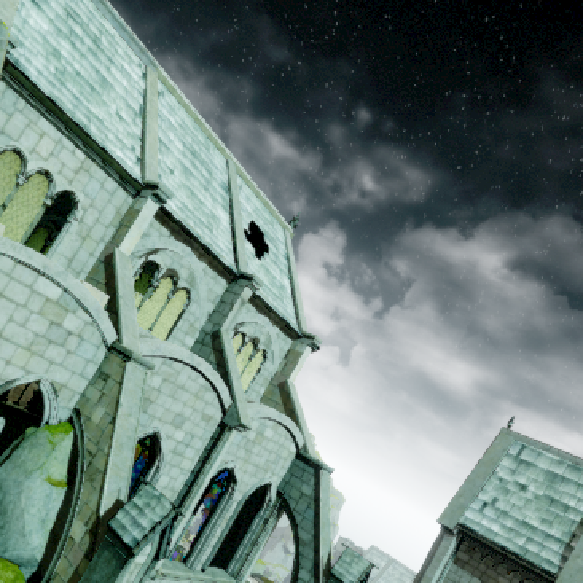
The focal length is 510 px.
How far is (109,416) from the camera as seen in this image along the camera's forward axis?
40.9 ft

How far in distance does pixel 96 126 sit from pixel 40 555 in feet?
41.7

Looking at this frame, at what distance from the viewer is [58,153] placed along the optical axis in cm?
1502

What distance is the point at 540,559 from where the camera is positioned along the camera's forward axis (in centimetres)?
2081

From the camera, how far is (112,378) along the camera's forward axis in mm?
13153

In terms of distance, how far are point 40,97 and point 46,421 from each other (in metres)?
8.93

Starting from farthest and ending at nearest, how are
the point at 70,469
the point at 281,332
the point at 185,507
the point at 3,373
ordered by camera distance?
the point at 281,332 > the point at 185,507 > the point at 70,469 > the point at 3,373

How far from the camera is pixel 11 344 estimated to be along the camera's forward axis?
38.4 feet

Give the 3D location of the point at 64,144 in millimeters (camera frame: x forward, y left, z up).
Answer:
(15116, 6820, 4326)

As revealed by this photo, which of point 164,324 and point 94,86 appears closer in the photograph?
point 94,86

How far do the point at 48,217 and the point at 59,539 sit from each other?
17015 millimetres

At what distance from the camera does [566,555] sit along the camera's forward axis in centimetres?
2090

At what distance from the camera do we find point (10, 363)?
1175 cm

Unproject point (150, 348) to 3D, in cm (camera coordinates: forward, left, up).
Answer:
(1492, 431, -174)

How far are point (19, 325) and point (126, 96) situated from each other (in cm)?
1073

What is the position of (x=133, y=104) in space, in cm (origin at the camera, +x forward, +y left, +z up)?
(1926, 596, 680)

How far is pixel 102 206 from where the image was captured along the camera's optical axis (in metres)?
16.4

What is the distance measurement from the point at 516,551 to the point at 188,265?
17.9 m

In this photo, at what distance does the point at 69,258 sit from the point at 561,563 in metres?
22.0

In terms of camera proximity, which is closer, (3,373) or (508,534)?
(3,373)

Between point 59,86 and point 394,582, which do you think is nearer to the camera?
point 59,86

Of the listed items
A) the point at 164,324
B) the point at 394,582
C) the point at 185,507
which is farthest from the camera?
the point at 394,582

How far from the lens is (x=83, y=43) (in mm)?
17698
